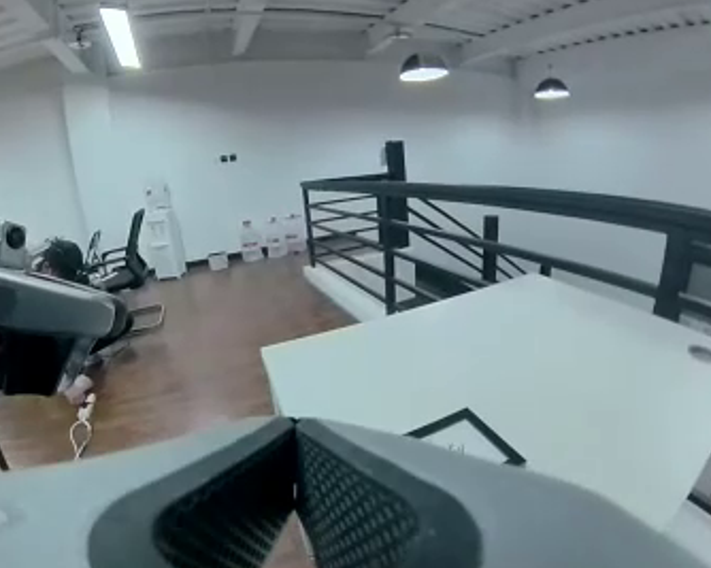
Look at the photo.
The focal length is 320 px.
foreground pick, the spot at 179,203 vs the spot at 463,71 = the spot at 179,203
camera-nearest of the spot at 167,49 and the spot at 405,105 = the spot at 167,49
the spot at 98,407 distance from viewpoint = 1.4m
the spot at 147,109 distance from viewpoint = 2.9m
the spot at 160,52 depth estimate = 2.8m
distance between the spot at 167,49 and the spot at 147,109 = 0.8m
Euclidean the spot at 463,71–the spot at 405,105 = 1.4m
